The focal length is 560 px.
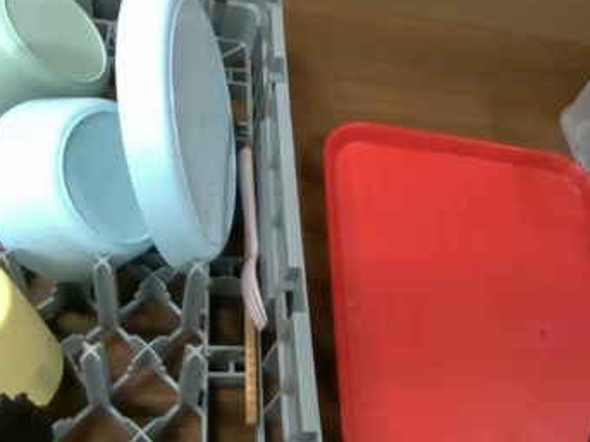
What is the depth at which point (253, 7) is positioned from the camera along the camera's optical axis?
53.0 centimetres

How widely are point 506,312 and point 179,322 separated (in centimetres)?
27.0

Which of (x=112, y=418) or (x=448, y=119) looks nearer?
(x=112, y=418)

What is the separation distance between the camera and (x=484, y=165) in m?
0.564

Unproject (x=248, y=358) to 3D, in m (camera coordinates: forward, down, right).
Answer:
(0.375, 0.092, -0.031)

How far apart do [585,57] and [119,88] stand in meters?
0.681

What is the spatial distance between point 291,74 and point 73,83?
24.9 cm

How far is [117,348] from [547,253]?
38.7cm

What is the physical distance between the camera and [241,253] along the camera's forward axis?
1.434ft

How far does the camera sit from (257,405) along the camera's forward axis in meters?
0.365

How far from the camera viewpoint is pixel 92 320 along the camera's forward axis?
387mm

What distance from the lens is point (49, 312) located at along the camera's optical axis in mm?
378

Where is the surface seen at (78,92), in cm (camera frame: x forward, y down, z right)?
(39.8, -9.0, -15.1)

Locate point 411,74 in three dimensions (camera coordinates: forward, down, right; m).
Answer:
(0.629, -0.165, 0.133)

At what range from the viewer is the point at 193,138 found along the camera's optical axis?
32.0cm

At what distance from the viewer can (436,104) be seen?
1.995 feet

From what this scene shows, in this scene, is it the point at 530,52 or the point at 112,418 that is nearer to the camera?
the point at 112,418

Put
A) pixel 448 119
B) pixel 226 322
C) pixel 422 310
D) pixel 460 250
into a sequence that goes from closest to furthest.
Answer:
pixel 226 322 → pixel 422 310 → pixel 460 250 → pixel 448 119

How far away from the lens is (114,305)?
348mm

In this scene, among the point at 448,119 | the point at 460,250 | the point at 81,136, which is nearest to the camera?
the point at 81,136

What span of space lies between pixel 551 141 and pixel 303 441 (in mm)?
480

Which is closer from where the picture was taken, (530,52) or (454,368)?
(454,368)

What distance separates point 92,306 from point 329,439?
18.7 centimetres
